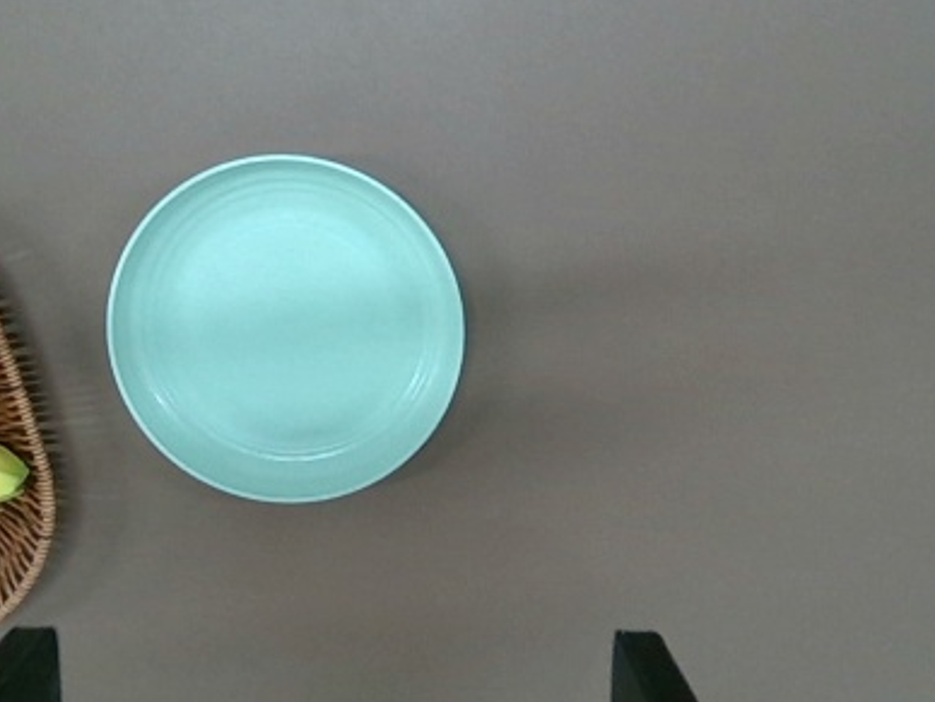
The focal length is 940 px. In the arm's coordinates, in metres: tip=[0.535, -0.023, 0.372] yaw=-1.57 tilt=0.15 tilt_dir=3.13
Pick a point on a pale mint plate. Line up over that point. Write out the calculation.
Pale mint plate: at (283, 326)
Where the gripper would land: (380, 254)
Gap right in the picture ≈ -0.056 m
Gap up in the picture ≈ -0.041 m
Picture right, in the arm's axes = (cos(yaw), sin(yaw)) = (cos(-1.57), sin(-1.57)) = (0.001, -1.000)
Picture up, in the arm's axes = (-sin(yaw), cos(yaw)) = (1.000, 0.001)
Move = gap right · picture right + gap up · picture up = -0.056 · (0.001, -1.000) + (-0.041) · (1.000, 0.001) = (-0.041, 0.056) m
Goal = tip + move = (0.535, -0.023) + (-0.041, 0.056) = (0.494, 0.033) m
Distance to move = √((-0.041)² + 0.056²) = 0.069 m
Lined up before the move (within 0.02 m)? 0.069 ≥ 0.02, so no
